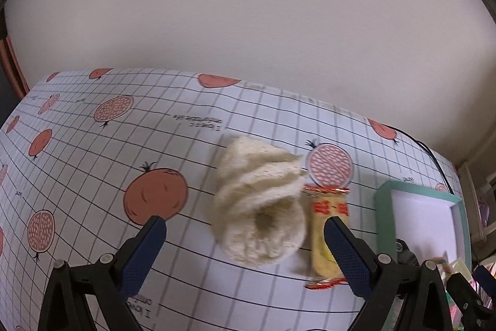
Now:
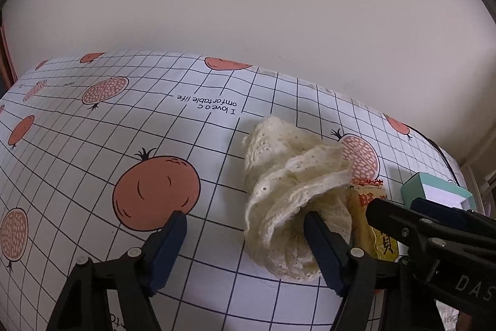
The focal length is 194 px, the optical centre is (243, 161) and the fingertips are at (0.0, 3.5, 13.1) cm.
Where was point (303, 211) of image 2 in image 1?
[258, 214]
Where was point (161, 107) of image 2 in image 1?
[160, 126]
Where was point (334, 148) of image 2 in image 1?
[286, 164]
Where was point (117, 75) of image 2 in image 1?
[123, 93]
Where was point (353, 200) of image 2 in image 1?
[311, 206]
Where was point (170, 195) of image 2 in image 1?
[166, 199]
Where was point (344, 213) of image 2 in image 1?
[298, 216]
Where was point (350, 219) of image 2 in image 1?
[303, 222]
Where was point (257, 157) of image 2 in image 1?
[223, 172]
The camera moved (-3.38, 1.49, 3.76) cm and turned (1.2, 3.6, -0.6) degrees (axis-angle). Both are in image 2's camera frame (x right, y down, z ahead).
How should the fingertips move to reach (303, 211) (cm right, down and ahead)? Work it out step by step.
In image 1: (258, 214)
Lens distortion: small
Without the rotation = (258, 214) rotated by (-1.2, -3.6, 0.6) degrees = (245, 218)
Disparity in x = 245 - 303 = -58 px
Pixels from centre = 245 - 243 = 2 px
Depth = (focal length * move right - pixels from centre * move ahead) / disparity = (194 * (-3.38) - 2 * 3.76) / (-58) = (-655.72 - 7.52) / (-58) = -663.24 / (-58) = 11.4 cm
Right of the camera: about 3.7 cm
Down from the camera: about 3.1 cm
From the fingertips = (right, down, depth) - fingertips = (3.7, 3.1, 11.4) - (0.0, 3.5, 13.1) = (3.7, -0.4, -1.7) cm
Would closing now pinch that exact spot? maybe
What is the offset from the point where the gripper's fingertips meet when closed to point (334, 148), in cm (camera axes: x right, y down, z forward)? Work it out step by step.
In image 1: (286, 164)
Lens distortion: too large to triangulate
Depth: about 12.1 cm
Right of the camera: about 6.1 cm
Down from the camera: about -0.9 cm
From the fingertips = (right, down, depth) - fingertips = (6.1, -0.9, 12.1) - (0.0, 3.5, 13.1) = (6.1, -4.4, -1.0) cm
Would closing now pinch that exact spot? no
